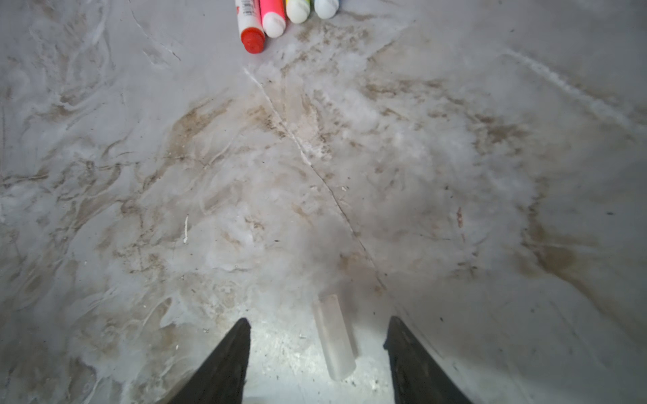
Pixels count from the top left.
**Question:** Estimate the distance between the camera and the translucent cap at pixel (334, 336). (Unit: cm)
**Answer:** 12.9 centimetres.

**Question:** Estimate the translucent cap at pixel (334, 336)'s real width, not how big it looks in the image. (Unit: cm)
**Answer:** Maybe 1.8 centimetres.

